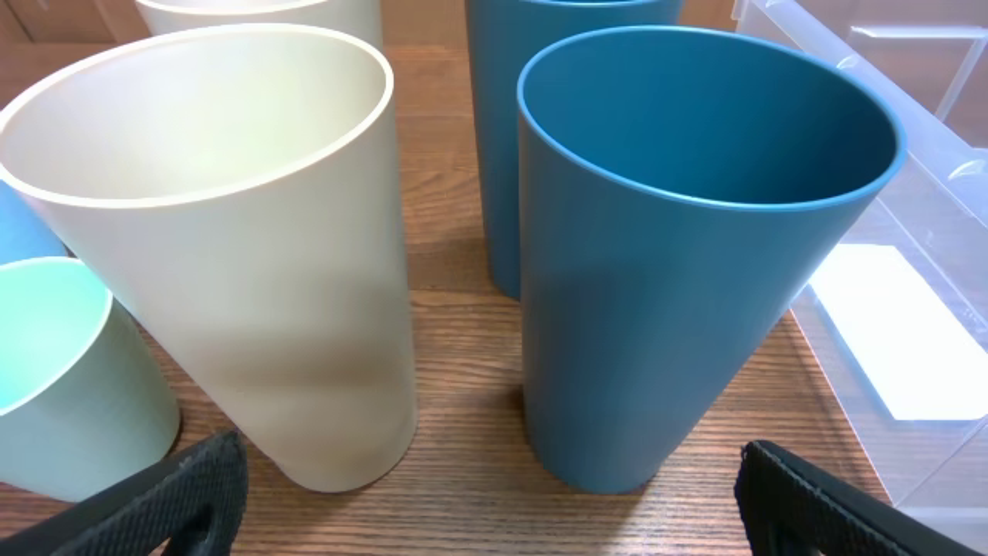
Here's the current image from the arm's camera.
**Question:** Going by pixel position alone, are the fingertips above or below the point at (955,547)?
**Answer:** above

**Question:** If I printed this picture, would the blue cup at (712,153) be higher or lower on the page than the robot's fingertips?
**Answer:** higher

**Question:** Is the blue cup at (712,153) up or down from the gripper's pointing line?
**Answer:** up

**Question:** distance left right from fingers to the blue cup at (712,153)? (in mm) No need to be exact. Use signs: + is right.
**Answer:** 74

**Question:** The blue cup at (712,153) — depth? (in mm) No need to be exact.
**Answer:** 169

